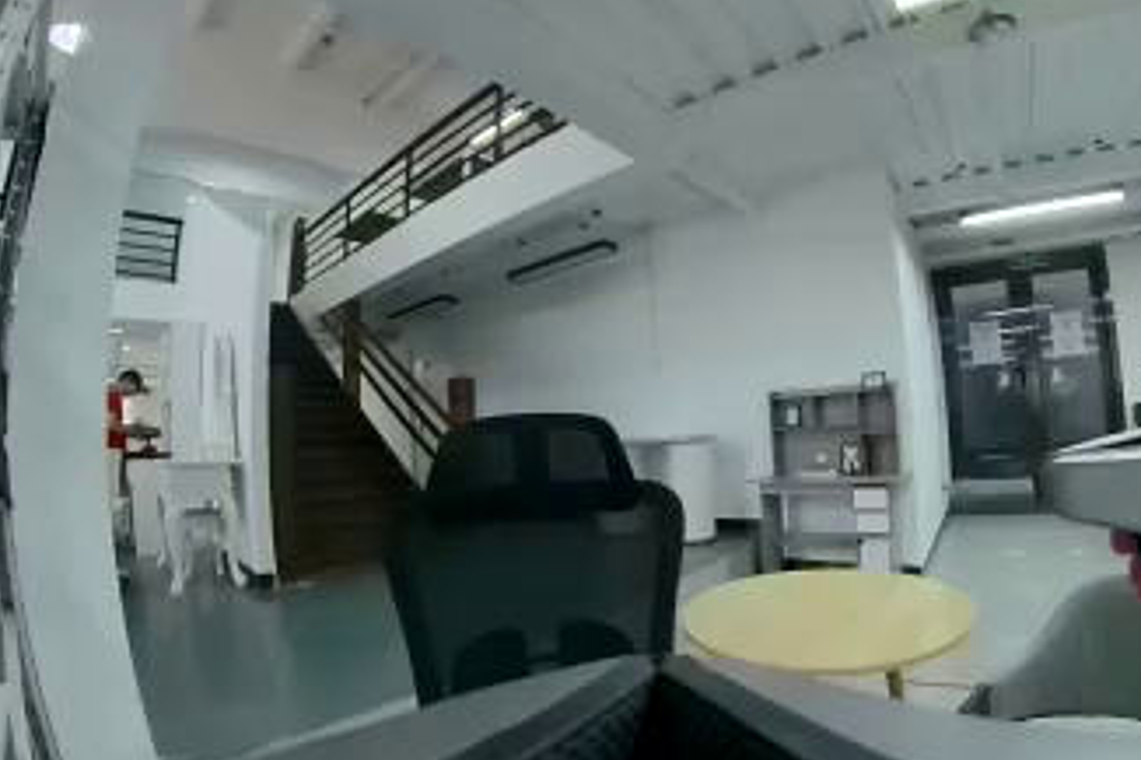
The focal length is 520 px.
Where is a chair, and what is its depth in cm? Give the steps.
Position in the image: (530, 537)
Opposite edges: (390, 574), (685, 515)
Span in the image = √((685 - 390)² + (574 - 515)²) = 301 px
True span ≈ 50.3 cm
Depth = focal length · true span / span in the image = 520 · 50.3 / 301 = 86.9 cm
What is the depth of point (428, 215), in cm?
399.2
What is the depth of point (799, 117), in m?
2.745
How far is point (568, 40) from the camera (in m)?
2.086
